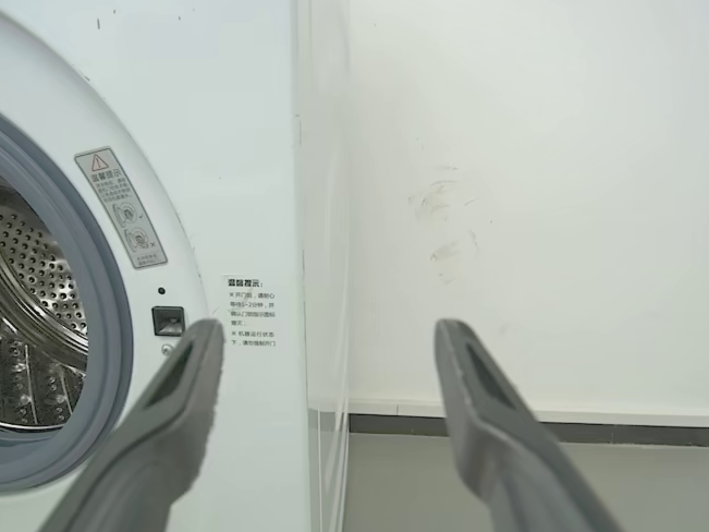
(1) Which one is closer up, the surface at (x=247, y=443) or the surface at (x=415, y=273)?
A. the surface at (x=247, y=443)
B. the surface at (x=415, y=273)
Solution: A. the surface at (x=247, y=443)
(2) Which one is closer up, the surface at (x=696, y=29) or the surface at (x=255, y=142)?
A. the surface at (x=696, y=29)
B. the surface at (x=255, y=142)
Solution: B. the surface at (x=255, y=142)
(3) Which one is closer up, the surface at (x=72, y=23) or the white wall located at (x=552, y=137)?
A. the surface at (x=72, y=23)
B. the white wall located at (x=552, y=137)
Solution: A. the surface at (x=72, y=23)
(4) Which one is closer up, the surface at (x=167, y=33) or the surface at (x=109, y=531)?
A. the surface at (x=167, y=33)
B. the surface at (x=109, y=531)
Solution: B. the surface at (x=109, y=531)
